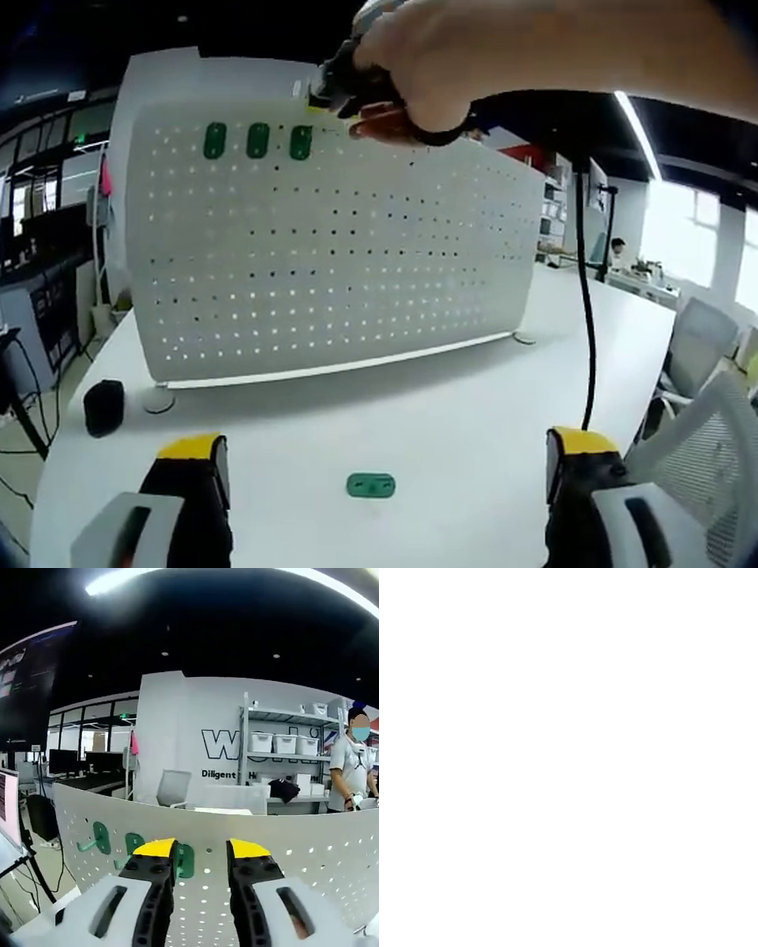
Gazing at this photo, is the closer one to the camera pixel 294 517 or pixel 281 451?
pixel 294 517

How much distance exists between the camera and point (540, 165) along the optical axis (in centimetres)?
397.1

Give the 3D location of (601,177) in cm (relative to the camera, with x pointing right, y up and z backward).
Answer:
(170.2, 86.0, -161.3)

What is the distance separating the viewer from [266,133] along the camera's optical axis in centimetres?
28.4

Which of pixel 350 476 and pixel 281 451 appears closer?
pixel 350 476

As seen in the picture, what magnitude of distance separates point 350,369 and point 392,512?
24.5 cm

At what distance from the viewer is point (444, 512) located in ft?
0.62

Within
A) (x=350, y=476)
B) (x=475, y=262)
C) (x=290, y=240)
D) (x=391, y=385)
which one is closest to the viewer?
(x=350, y=476)

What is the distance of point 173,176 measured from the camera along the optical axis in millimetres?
249

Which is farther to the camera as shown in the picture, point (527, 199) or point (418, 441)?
point (527, 199)

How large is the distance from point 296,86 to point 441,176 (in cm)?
214.9

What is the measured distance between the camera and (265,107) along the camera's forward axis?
0.895 ft

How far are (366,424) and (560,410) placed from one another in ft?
0.94

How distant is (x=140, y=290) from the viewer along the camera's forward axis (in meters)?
0.26

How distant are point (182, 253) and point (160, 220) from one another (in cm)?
4.9

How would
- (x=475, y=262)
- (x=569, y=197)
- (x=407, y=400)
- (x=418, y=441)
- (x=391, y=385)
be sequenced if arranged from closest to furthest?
1. (x=418, y=441)
2. (x=407, y=400)
3. (x=391, y=385)
4. (x=475, y=262)
5. (x=569, y=197)

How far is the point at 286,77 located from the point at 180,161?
2866mm

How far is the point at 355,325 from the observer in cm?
40.9

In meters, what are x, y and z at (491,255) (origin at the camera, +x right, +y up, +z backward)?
(0.205, 0.055, -0.495)

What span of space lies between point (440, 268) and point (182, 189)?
382 mm

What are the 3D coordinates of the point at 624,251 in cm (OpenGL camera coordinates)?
(418.0, 63.4, -355.8)

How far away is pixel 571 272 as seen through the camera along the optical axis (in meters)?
1.74

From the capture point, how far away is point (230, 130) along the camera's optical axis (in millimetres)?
264
